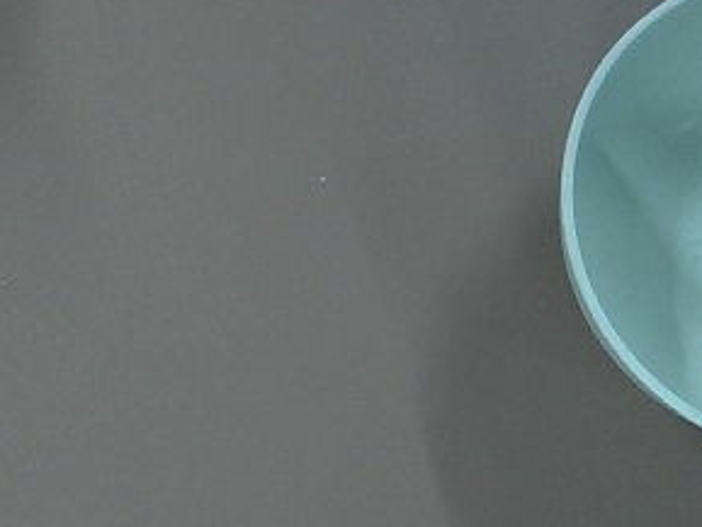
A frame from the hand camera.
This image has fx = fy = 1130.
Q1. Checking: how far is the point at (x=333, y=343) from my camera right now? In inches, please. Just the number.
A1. 13.3

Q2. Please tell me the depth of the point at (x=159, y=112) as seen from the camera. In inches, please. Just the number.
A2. 13.7

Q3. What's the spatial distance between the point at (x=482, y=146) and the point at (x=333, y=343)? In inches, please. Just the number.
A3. 3.1

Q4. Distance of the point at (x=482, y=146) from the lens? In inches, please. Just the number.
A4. 13.9

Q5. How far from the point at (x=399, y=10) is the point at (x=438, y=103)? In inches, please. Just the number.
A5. 1.3

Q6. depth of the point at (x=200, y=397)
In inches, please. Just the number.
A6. 13.1

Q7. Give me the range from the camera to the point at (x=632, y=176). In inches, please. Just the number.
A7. 13.6

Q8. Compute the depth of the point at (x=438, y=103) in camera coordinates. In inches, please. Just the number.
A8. 13.9

